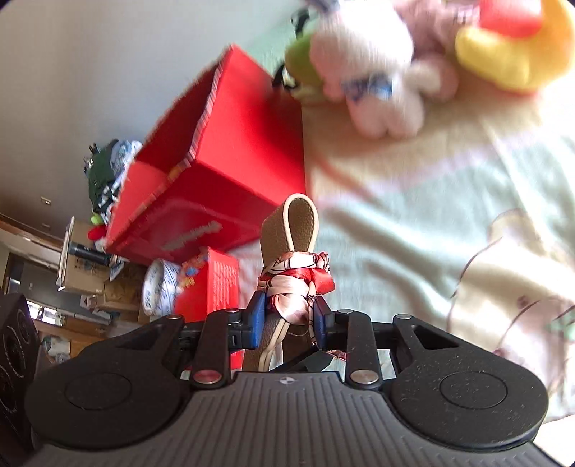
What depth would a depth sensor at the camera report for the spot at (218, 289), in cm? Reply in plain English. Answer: It's roughly 28.4 centimeters from the lens.
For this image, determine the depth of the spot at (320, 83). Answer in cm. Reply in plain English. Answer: Looks like 22.9 centimeters.
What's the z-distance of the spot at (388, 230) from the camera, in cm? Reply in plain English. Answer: Its depth is about 20.4 centimeters.
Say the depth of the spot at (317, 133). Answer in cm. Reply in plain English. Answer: Depth: 30.4 centimeters.
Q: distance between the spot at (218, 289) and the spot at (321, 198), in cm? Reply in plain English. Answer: My estimate is 14.8 centimeters.
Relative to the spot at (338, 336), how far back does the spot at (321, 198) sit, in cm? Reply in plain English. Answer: Roughly 17.3 centimeters.
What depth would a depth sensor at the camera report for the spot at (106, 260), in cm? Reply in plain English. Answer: Estimated at 96.6 centimeters.
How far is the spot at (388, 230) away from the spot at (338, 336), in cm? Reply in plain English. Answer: That's roughly 13.4 centimeters.
